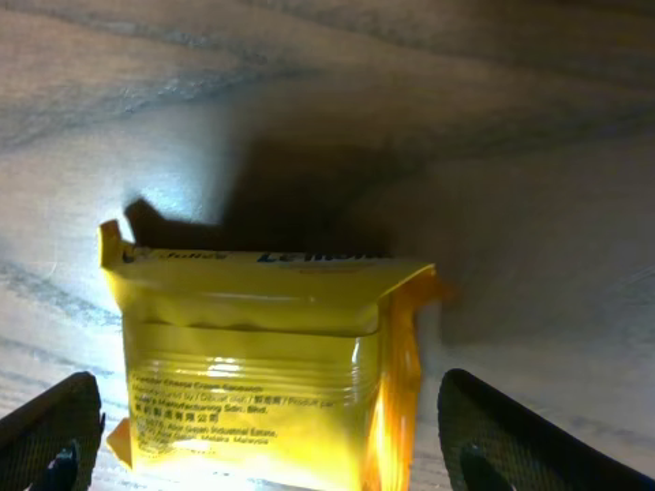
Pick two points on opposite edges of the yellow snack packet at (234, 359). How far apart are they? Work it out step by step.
Physical span ≈ 6.6 cm
Edges: (125, 345), (419, 384)
Span in the image = √((419 - 125)² + (384 - 345)²) = 297 px
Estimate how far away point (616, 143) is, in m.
0.09
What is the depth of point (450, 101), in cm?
9.3
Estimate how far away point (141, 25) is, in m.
0.10
